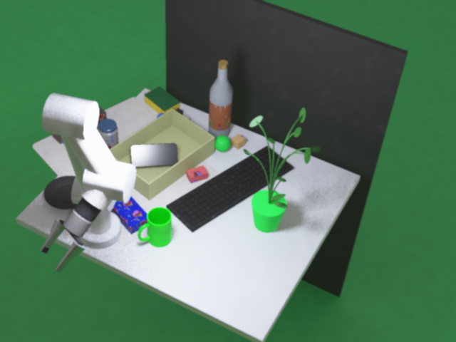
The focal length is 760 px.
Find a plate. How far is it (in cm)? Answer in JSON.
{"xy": [60, 192], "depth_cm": 240.2}
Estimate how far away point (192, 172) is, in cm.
246.1
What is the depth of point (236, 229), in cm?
234.2
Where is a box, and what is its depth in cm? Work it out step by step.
Pixel: (197, 174)
Endpoints: (186, 177), (206, 171)
Apparent span = sqrt((206 - 186)**2 + (177 - 171)**2) = 21 px
True span ~ 6.8 cm
Depth = focal length * true span / apparent span = 760 * 6.8 / 21 = 246.1 cm
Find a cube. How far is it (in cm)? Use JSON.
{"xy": [238, 142], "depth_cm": 256.3}
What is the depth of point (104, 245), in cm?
225.6
